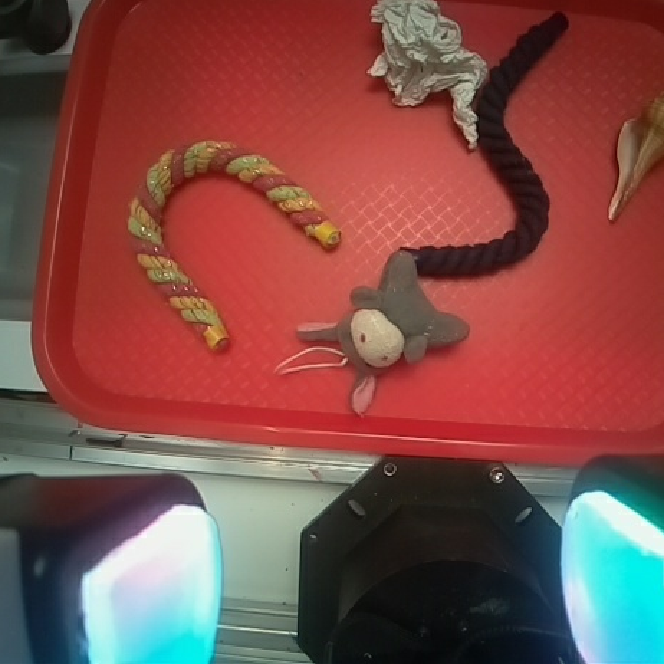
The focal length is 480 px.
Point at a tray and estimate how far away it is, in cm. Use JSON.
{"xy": [630, 361], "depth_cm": 28.2}
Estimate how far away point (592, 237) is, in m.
0.286
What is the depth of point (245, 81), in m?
0.293
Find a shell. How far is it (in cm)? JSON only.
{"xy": [644, 148], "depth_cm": 27.0}
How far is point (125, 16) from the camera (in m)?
0.297
